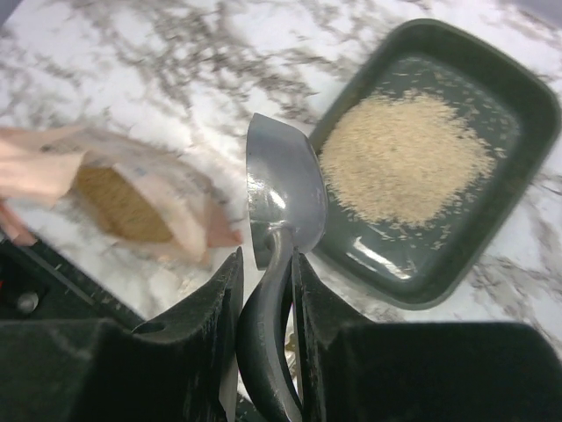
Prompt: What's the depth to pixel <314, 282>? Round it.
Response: around 11 cm

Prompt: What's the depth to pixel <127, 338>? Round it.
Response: around 4 cm

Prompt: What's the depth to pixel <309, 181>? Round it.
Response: around 17 cm

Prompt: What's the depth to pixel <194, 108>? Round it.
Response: around 53 cm

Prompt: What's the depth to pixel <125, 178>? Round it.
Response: around 33 cm

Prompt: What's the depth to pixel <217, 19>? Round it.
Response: around 55 cm

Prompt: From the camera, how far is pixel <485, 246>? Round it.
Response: around 42 cm

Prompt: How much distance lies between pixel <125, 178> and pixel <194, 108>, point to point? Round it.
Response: around 24 cm

